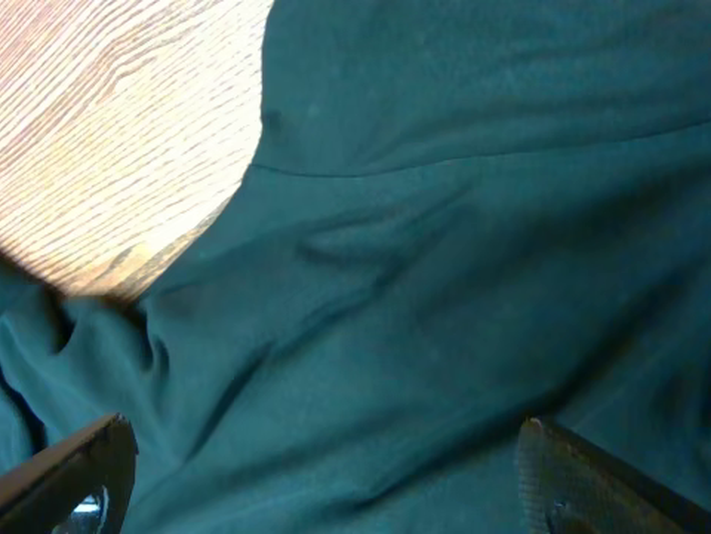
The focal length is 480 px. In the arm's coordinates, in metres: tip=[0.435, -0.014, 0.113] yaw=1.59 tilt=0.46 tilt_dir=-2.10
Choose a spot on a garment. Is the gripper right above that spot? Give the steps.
Garment: pixel (495, 252)
Where the gripper would land: (437, 297)
Offset right in the picture ≈ 0.021 m
Offset up in the picture ≈ 0.021 m
Picture right, in the arm's axes = (cos(yaw), sin(yaw)) = (cos(1.59), sin(1.59)) = (-0.019, 1.000)
Picture up, in the arm's axes = (-sin(yaw), cos(yaw)) = (-1.000, -0.019)
Move = offset right * picture right + offset up * picture up = 0.021 * (-0.019, 1.000) + 0.021 * (-1.000, -0.019) = (-0.021, 0.021) m
Target = tip + move = (0.435, -0.014) + (-0.021, 0.021) = (0.414, 0.007) m
Length of the move = sqrt((-0.021)^2 + 0.021^2) = 0.030 m
Lined up (within 0.02 m)? 0.030 >= 0.02, so no
